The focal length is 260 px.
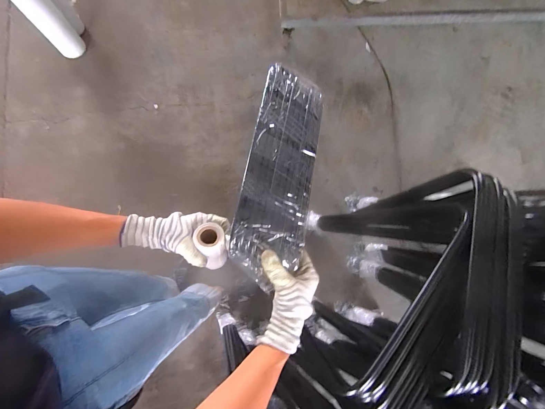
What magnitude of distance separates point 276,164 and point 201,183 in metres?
0.928

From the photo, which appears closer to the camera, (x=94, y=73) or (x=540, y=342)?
(x=540, y=342)

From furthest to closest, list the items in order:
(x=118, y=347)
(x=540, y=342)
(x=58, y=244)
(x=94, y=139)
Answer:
(x=94, y=139), (x=118, y=347), (x=540, y=342), (x=58, y=244)

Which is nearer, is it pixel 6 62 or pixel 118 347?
pixel 118 347

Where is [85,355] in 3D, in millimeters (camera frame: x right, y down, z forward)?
(-310, 251, 432)

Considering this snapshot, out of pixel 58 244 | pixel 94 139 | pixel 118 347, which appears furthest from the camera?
pixel 94 139

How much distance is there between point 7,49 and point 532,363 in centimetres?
222.5

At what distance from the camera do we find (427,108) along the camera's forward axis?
1300 mm

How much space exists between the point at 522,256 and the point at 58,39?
1.807 m

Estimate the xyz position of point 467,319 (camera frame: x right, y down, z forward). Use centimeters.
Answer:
(28.4, 16.7, 38.0)

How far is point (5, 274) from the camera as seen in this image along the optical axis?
16.84 inches

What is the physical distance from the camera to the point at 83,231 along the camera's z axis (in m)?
0.338

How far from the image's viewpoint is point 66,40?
1.228 meters

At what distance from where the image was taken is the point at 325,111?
132.5cm

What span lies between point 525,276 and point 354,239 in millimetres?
792

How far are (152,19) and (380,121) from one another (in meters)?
1.347

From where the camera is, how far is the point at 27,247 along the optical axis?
1.000 feet

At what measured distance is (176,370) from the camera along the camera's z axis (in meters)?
1.040

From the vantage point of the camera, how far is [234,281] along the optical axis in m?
1.121

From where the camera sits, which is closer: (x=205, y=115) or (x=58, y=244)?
(x=58, y=244)

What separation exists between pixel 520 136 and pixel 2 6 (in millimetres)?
2624

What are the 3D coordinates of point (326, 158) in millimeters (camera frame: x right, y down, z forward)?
(268, -228, 1288)

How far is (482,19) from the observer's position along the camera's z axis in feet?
4.198
